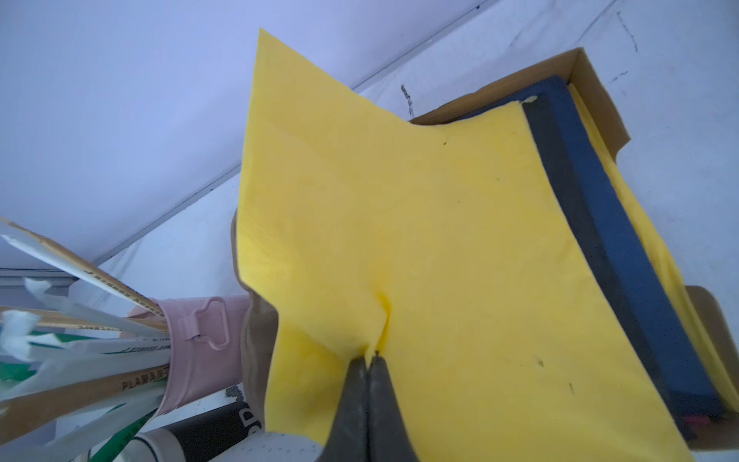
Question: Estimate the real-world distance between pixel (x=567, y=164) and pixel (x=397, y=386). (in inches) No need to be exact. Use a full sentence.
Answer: Going straight from pixel (x=567, y=164) to pixel (x=397, y=386) covers 7 inches.

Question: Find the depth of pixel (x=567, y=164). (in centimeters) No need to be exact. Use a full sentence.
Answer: The camera sees pixel (x=567, y=164) at a depth of 17 centimeters.

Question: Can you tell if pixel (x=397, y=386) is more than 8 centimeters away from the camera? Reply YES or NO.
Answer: YES.

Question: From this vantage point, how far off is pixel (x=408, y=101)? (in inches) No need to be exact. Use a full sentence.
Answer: Measured from the camera, pixel (x=408, y=101) is 11 inches away.

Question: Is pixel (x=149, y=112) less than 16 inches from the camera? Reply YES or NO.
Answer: YES.

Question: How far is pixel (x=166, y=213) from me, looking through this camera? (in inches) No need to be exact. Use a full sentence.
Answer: Pixel (x=166, y=213) has a depth from the camera of 19 inches.

